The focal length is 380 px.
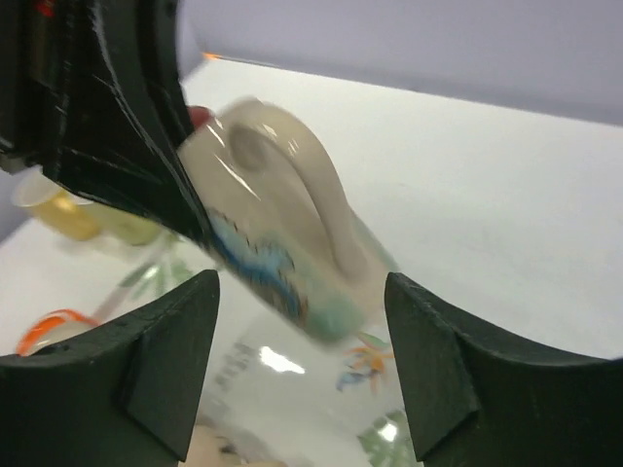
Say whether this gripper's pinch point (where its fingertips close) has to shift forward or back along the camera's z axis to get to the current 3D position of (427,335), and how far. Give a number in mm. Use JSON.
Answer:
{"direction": "back", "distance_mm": 48}

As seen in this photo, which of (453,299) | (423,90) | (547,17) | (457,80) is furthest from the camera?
(423,90)

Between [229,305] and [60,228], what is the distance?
0.307m

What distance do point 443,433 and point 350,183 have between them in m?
0.489

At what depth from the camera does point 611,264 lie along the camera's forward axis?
408 millimetres

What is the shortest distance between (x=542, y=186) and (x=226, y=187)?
1.498ft

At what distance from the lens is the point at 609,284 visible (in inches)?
15.58

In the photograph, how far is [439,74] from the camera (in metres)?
0.639

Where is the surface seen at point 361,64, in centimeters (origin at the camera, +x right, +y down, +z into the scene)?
(9.7, -31.3, 71.1)

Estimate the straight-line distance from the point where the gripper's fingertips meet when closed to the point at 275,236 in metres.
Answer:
0.041

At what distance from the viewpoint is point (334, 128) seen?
644 millimetres

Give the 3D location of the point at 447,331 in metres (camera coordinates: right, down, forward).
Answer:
(0.032, 0.023, 0.088)

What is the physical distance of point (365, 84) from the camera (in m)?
0.701

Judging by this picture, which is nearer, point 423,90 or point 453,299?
point 453,299

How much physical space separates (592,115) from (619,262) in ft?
0.849

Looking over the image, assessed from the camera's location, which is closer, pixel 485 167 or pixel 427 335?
pixel 427 335

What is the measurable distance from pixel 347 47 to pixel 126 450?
2.425ft

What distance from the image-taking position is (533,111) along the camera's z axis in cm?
59.5

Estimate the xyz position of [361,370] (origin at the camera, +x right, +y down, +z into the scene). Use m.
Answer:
(0.054, 0.142, 0.394)

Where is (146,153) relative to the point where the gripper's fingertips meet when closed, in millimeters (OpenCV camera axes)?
(-75, -57, 34)

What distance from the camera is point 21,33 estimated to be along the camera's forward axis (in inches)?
5.91

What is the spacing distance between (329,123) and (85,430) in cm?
63.7

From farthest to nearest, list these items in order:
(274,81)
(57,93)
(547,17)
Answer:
(274,81) > (547,17) > (57,93)

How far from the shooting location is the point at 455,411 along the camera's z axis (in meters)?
0.083

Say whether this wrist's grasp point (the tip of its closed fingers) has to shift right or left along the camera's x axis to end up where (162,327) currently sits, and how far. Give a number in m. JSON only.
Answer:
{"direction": "left", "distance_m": 0.033}

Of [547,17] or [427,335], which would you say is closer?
[427,335]

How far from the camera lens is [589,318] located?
0.380 m
